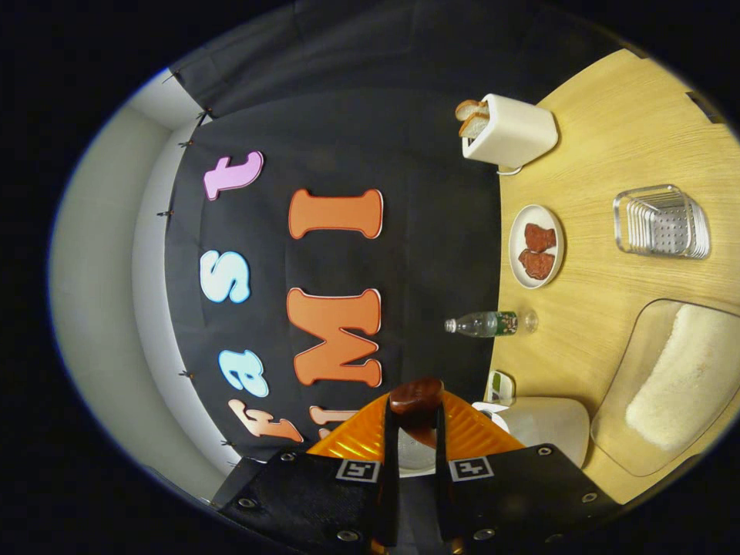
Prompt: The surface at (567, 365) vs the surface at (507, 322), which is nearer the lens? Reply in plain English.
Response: Looks like the surface at (567, 365).

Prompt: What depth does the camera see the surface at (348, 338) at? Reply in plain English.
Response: It's roughly 77.9 centimetres from the lens.

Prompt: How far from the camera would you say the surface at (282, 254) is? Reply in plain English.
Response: It's about 76.3 centimetres away.

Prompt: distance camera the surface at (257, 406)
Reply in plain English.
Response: It's 80.9 centimetres away.

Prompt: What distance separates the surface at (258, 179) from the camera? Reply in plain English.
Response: Close to 73.9 centimetres.

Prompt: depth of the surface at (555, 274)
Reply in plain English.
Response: Maybe 39.7 centimetres.

